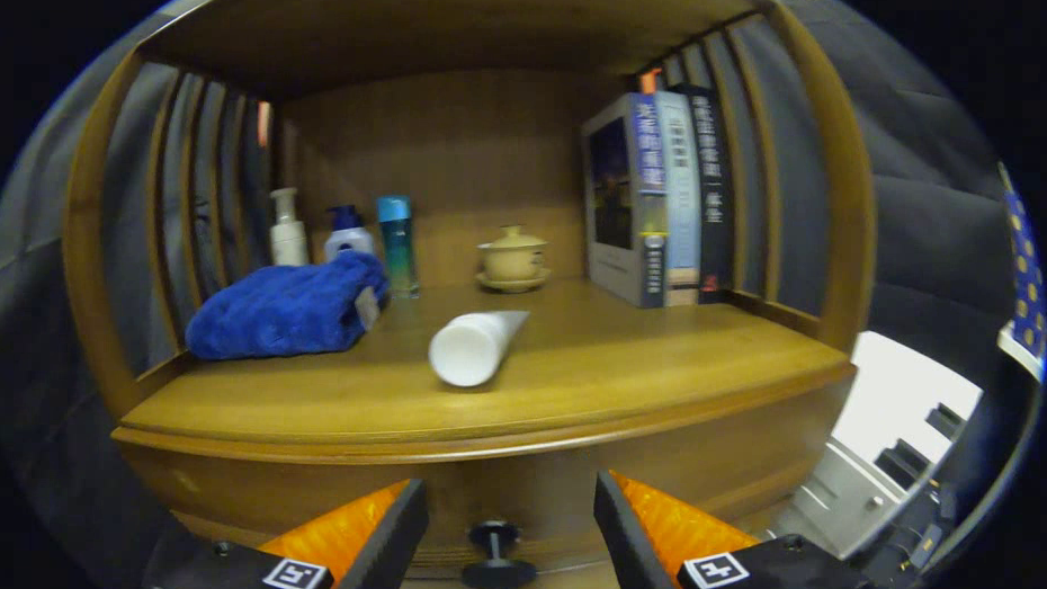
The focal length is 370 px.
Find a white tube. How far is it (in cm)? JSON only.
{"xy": [467, 346], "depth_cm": 19.8}
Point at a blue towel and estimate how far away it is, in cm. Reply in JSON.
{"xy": [282, 315], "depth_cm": 25.3}
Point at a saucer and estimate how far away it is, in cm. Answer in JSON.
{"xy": [497, 284], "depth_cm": 41.1}
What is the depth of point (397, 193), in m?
0.45
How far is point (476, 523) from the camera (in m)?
0.17
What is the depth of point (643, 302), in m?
0.33
